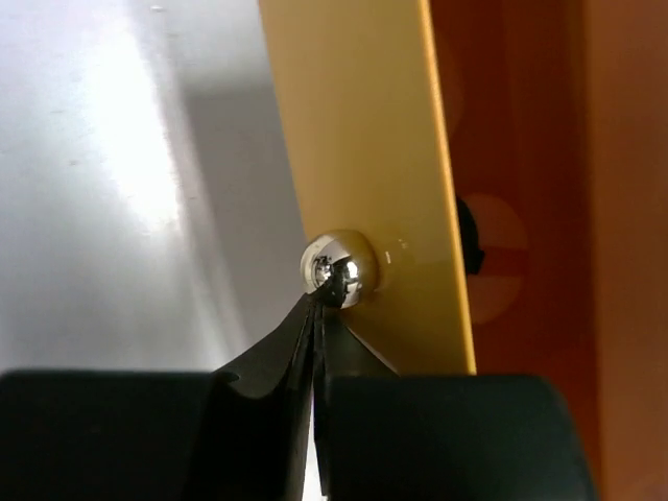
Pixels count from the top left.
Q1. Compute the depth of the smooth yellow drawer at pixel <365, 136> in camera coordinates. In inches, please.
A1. roughly 3.9 inches

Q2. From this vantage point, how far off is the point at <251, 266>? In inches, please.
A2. roughly 9.7 inches

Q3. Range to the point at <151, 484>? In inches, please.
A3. roughly 1.1 inches

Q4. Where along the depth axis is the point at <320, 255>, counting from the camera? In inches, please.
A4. roughly 4.5 inches

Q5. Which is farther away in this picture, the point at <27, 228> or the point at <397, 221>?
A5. the point at <27, 228>

